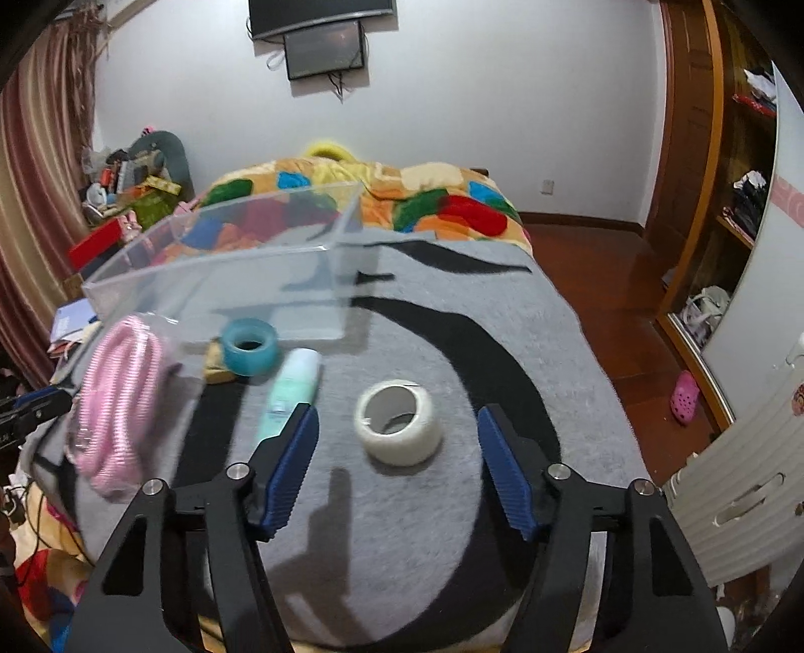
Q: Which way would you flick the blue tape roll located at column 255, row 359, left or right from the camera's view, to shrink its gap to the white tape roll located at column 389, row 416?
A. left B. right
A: B.
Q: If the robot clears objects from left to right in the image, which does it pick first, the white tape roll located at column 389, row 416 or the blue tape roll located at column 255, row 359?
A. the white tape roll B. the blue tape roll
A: B.
